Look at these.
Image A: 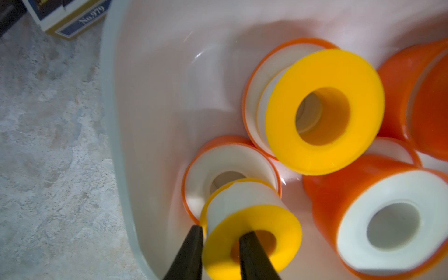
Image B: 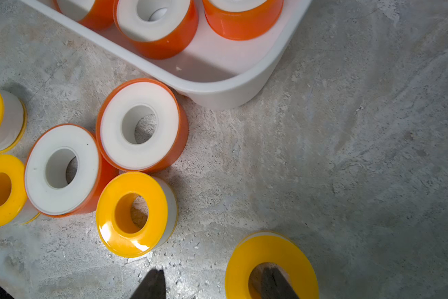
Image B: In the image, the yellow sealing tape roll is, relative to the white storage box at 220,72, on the left.
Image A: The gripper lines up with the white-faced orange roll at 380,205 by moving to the right.
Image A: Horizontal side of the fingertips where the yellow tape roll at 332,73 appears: right
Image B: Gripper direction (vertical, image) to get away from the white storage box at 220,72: down.
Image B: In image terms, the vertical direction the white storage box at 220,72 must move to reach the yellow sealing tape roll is down.
